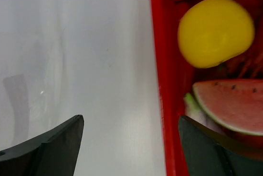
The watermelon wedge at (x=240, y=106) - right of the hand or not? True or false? true
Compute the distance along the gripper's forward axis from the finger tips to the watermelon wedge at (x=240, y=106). 0.045 m
